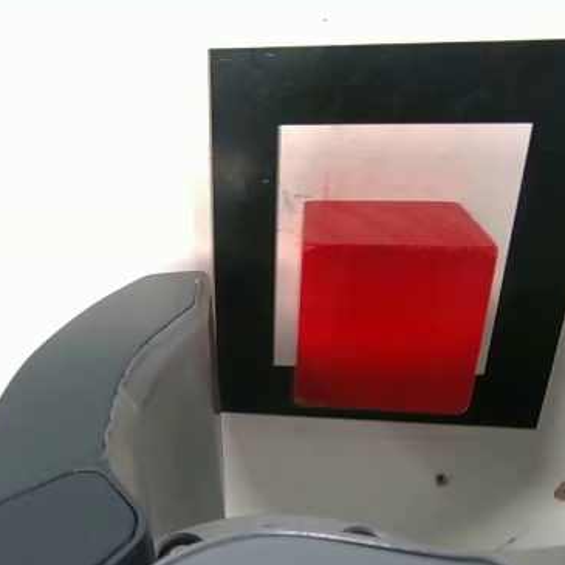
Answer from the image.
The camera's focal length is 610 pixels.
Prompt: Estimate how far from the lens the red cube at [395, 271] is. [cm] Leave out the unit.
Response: 13.2

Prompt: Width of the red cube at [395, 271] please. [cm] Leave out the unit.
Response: 4.1

